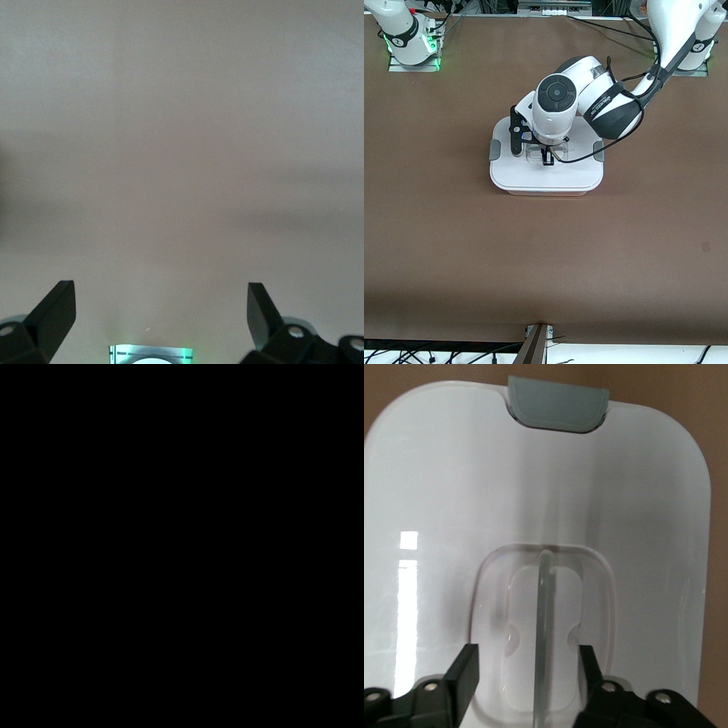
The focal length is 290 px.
> Q: how far are the fingertips from the white lid near x=453, y=516?
Looks like 103 millimeters.
